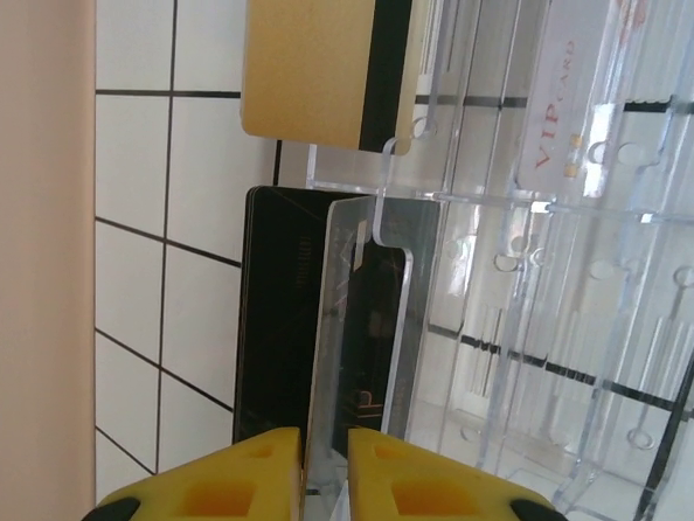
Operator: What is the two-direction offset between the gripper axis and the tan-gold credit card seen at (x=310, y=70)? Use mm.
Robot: left: 4, then up: 69
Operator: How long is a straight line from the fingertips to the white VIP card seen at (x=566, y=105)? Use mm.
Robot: 154
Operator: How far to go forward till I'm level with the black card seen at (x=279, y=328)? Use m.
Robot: 0.036
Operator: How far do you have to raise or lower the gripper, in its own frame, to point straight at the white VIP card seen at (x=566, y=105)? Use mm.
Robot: up: 56
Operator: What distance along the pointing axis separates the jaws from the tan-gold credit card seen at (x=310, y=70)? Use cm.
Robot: 5.3
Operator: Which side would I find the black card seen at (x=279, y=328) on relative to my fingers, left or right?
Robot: left
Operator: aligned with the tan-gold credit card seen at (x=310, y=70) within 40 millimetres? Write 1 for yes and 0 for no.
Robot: 0
